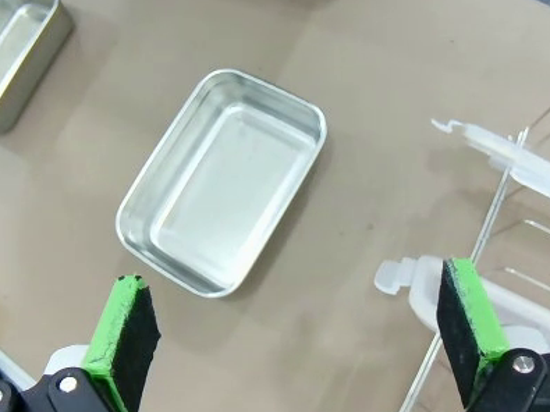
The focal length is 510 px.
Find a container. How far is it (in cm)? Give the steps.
Pixel: (201, 210)
Edges: (160, 143), (282, 216)
Size in pixels = sqrt((282 - 160)^2 + (216 - 143)^2) = 142 px
True size: about 12.7 cm
Distance from the camera = focal length * true size / size in pixels = 510 * 12.7 / 142 = 45.6 cm
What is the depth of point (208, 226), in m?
0.463
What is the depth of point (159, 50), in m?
0.532
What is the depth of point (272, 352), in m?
0.420
